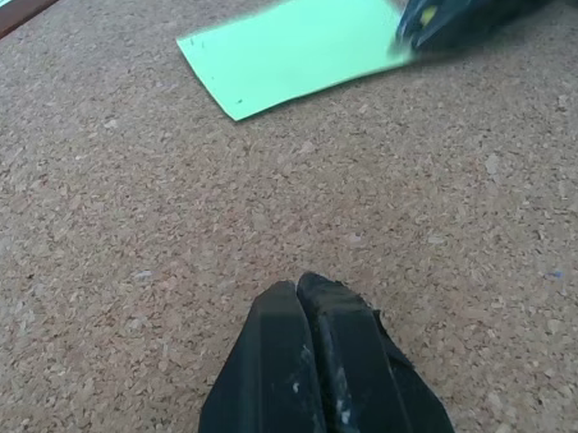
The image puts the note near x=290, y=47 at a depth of 7.2 inches.
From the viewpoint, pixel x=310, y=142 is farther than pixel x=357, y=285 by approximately 1.4 inches.
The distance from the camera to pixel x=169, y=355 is 3.9 inches.
